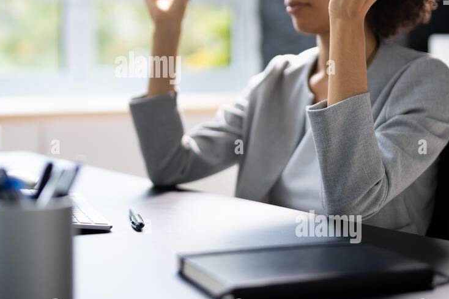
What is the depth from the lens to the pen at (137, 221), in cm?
106.5
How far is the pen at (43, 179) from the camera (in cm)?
69.4
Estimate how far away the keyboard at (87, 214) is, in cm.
110.4
